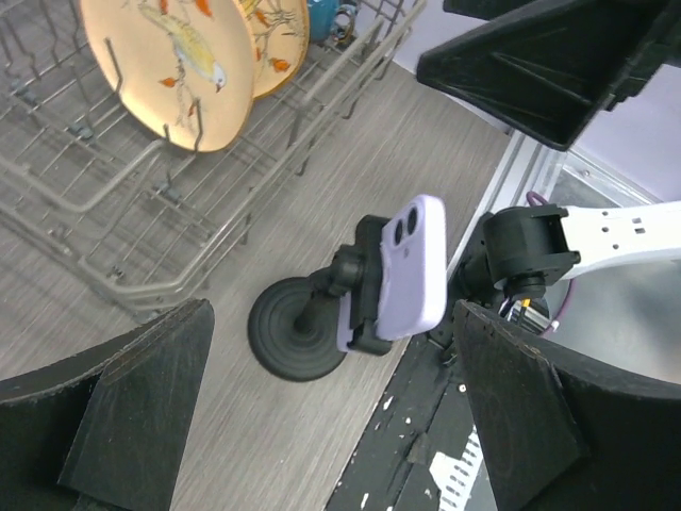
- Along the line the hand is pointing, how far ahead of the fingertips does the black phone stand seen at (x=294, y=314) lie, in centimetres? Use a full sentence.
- Along the tool axis, the black phone stand seen at (x=294, y=314) sits beyond the tool tip by 15.8cm.
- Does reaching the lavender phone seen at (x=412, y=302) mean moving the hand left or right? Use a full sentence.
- In the photo, the lavender phone seen at (x=412, y=302) is found to the right of the gripper.
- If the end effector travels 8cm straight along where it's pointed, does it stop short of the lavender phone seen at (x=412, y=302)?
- no
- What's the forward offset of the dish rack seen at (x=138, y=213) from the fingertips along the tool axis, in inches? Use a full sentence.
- Along the tool axis, the dish rack seen at (x=138, y=213) sits beyond the tool tip by 9.9in.
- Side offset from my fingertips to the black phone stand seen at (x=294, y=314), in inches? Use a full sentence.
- In the left-right direction, the black phone stand seen at (x=294, y=314) is displaced from the claw by 1.8in to the left.
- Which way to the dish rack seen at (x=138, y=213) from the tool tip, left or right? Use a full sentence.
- Relative to the end effector, the dish rack seen at (x=138, y=213) falls on the left.
